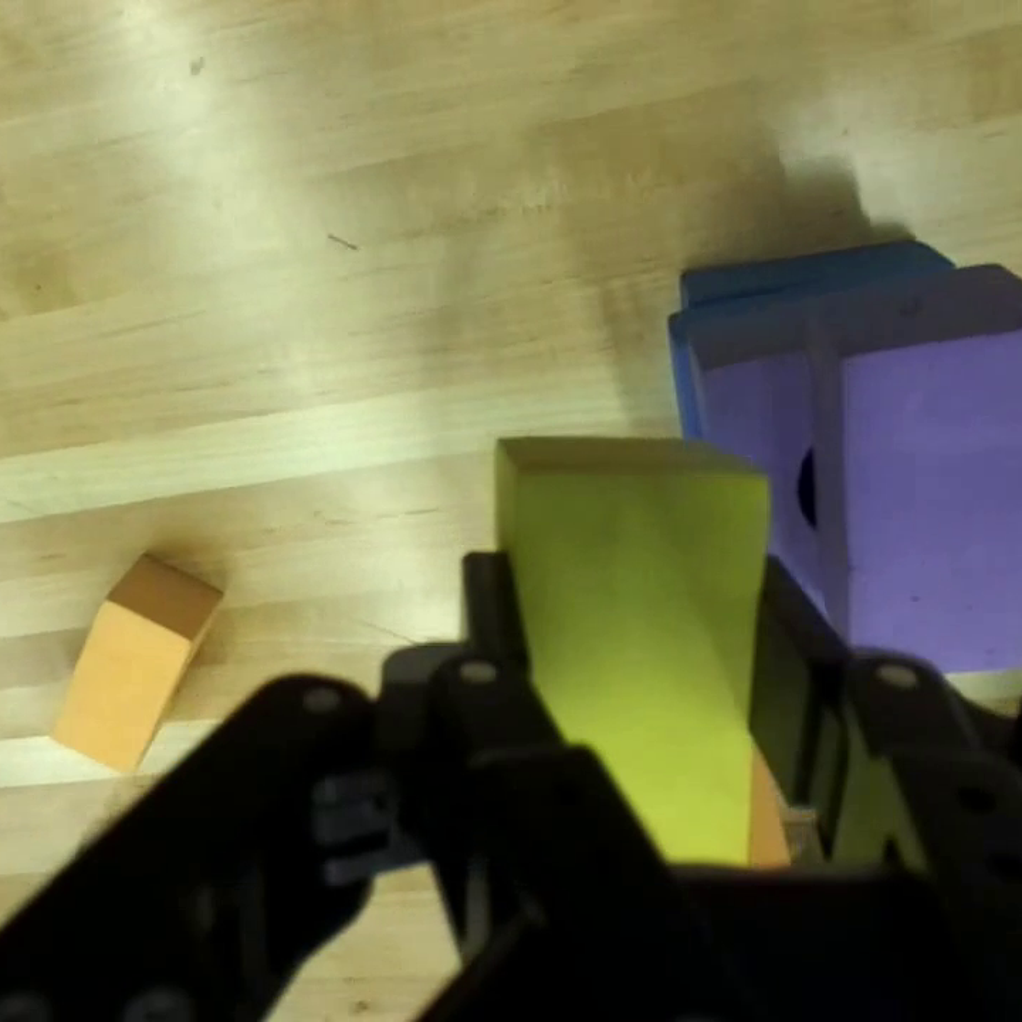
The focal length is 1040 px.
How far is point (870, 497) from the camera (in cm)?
23.5
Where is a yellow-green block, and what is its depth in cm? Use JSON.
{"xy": [630, 515], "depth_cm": 15.2}
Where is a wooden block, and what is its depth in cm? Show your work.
Position in the image: (158, 608)
Endpoints: (85, 754), (177, 570)
Size in the image = √((177 - 85)² + (754 - 570)²) = 206 px
Actual size ≈ 8.3 cm
Depth = focal length × actual size / size in the image = 1040 × 8.3 / 206 = 41.9 cm
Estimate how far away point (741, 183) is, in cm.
32.6
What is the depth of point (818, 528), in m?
0.249
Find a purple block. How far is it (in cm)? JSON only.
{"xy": [876, 388], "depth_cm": 22.7}
